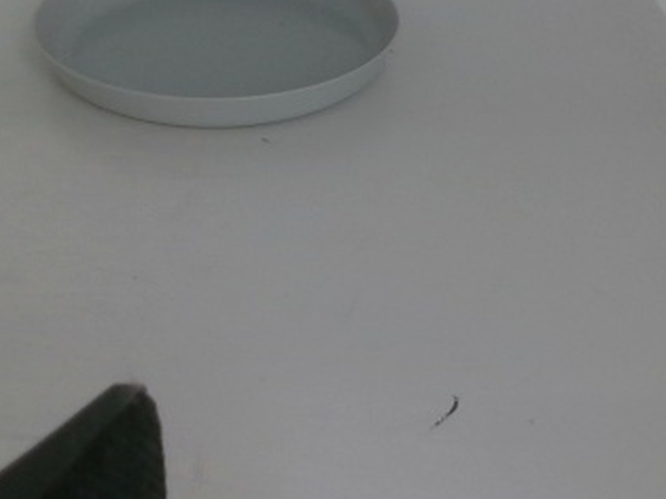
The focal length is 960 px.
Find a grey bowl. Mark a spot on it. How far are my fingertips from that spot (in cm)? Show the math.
Where the fingertips would meet: at (448, 447), depth ≈ 11.9 cm
Grey bowl: at (204, 37), depth ≈ 52.3 cm
Ahead = object depth - fingertip depth = 52.3 - 11.9 = 40.4 cm
Right of the fingertips ≈ -11.0 cm
Down from the fingertips ≈ -11.5 cm
Straight-line distance = sqrt(ahead^2 + right^2 + down^2) = sqrt(40.4^2 + (-11.0)^2 + (-11.5)^2) = 43.4 cm
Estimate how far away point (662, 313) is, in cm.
35.4
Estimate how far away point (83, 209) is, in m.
0.39
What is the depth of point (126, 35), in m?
0.52
